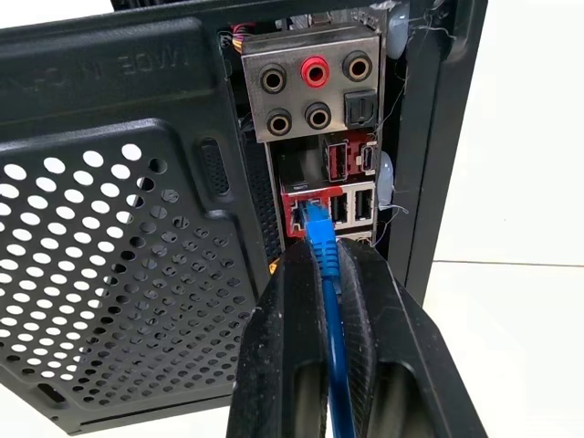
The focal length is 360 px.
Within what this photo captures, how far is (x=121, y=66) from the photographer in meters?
0.087

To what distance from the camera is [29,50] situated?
8.2 centimetres

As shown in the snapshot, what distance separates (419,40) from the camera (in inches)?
3.95

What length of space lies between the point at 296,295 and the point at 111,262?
83 mm

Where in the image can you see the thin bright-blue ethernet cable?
(324, 251)

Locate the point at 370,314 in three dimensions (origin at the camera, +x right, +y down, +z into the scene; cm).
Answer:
(1.5, 1.7, 6.4)

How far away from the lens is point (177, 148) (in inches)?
4.06

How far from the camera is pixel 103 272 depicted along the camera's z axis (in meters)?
0.125

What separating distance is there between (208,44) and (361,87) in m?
0.045

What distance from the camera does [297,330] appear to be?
2.43 inches

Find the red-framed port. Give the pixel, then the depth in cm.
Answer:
[297,215], 12.9 cm

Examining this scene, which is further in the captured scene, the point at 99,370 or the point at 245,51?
the point at 99,370

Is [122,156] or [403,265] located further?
[403,265]

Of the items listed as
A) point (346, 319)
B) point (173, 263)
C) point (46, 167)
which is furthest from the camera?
point (173, 263)

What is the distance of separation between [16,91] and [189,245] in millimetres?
65

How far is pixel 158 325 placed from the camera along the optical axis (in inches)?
5.81

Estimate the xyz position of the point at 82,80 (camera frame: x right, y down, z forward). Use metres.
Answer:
(-0.050, -0.034, 0.088)

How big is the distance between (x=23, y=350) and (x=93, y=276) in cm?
5.0

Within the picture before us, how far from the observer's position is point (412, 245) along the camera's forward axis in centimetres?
14.8
